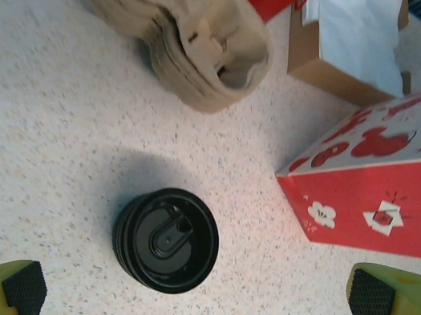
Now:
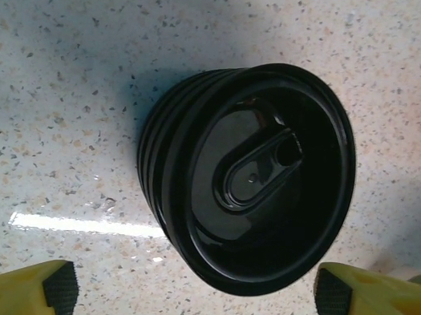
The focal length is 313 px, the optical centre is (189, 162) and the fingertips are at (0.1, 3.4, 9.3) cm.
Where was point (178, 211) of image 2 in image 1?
[133, 257]
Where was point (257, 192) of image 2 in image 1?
[171, 246]
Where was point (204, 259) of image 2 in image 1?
[148, 278]
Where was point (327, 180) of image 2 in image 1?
[206, 237]
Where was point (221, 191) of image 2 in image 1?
[153, 247]
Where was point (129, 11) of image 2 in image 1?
[105, 171]
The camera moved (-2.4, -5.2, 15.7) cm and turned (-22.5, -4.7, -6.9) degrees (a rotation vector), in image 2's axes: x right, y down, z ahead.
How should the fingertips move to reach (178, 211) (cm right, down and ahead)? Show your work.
Match in image 1: (133, 257)
Lens distortion: small
Corrected for the turn = (133, 257) rotated by (22.5, 4.7, 6.9) degrees = (158, 126)
Shift in y = 126 - 211 = -85 px
Pixels from centre = 126 - 162 = -36 px
Depth = (focal length × move down - pixels from centre × move ahead) / shift = (313 × (-5.2) - (-36) × 15.7) / (-85) = (-1627.6 - (-565.2)) / (-85) = -1062.4 / (-85) = 12.5 cm
Right of the camera = (x - centre x) × depth / focal length = (178 - 189) × 12.5 / 313 = -0.4 cm
Down from the camera = (y - centre y) × depth / focal length = (211 - 162) × 12.5 / 313 = 2.0 cm
Offset = (right, down, depth) - fingertips = (-0.4, 2.0, 12.5) - (0.1, 3.4, 9.3) = (-0.5, -1.4, 3.2) cm
Between the fingers? no
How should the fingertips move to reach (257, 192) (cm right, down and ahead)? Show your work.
Match in image 1: (171, 246)
Lens distortion: small
Corrected for the turn = (171, 246) rotated by (22.5, 4.7, 6.9) degrees = (195, 120)
Shift in y = 120 - 192 = -72 px
Pixels from centre = 120 - 162 = -42 px
Depth = (focal length × move down - pixels from centre × move ahead) / shift = (313 × (-5.2) - (-42) × 15.7) / (-72) = (-1627.6 - (-659.4)) / (-72) = -968.2 / (-72) = 13.4 cm
Right of the camera = (x - centre x) × depth / focal length = (257 - 189) × 13.4 / 313 = 2.9 cm
Down from the camera = (y - centre y) × depth / focal length = (192 - 162) × 13.4 / 313 = 1.3 cm
Offset = (right, down, depth) - fingertips = (2.9, 1.3, 13.4) - (0.1, 3.4, 9.3) = (2.8, -2.1, 4.1) cm
Between the fingers? no
